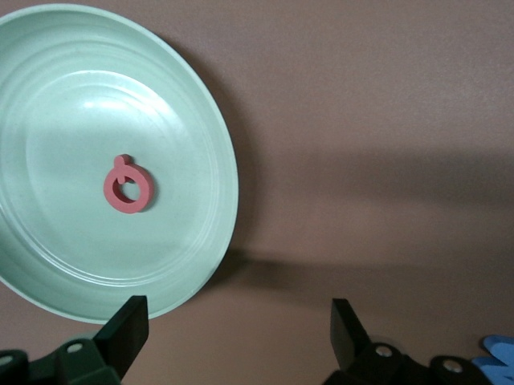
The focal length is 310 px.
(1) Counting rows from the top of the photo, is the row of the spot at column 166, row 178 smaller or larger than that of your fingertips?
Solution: smaller
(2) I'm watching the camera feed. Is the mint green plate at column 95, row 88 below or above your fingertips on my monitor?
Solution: above
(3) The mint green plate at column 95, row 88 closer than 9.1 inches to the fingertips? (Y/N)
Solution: Y
